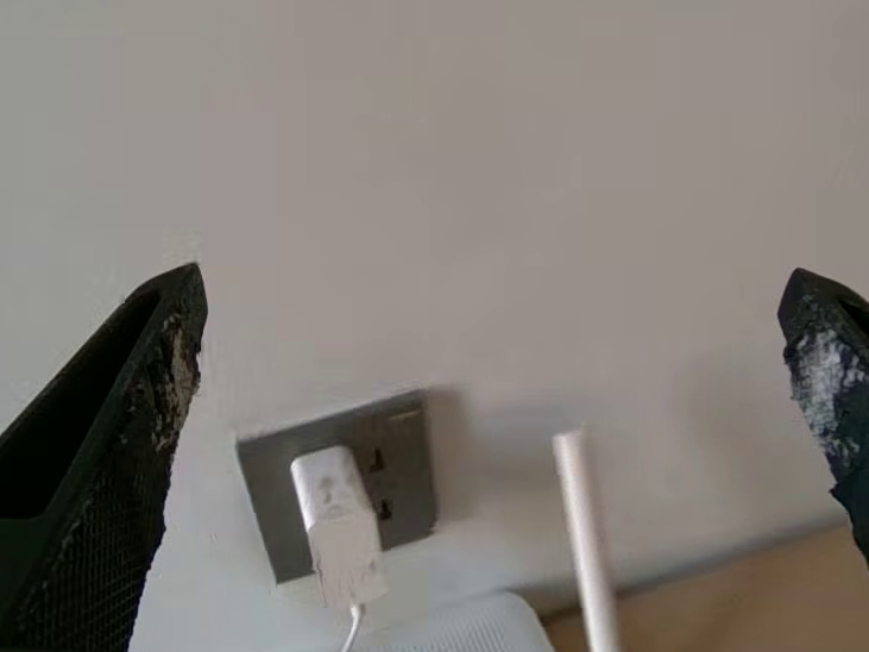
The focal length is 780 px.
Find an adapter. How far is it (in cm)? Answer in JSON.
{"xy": [337, 516], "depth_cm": 33.1}
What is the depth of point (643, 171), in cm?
35.1
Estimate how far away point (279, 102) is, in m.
0.29
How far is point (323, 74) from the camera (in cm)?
29.4
